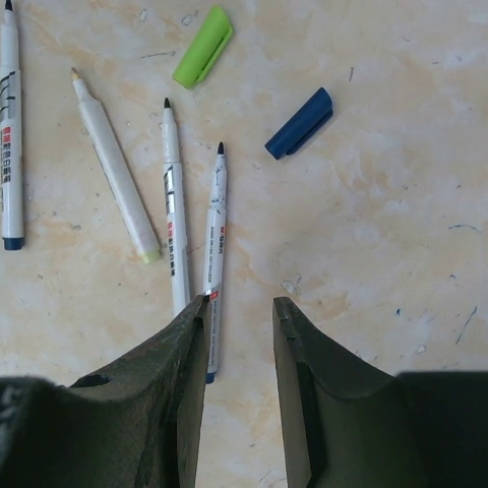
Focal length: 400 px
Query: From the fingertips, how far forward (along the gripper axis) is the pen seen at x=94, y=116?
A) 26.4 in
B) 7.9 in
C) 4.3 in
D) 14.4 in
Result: C)
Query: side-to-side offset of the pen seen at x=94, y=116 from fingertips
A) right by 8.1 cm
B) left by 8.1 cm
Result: B)
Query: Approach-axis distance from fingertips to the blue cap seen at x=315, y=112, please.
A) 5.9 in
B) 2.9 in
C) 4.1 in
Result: C)
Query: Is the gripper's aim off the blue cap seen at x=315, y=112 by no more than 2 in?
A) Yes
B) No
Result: A)
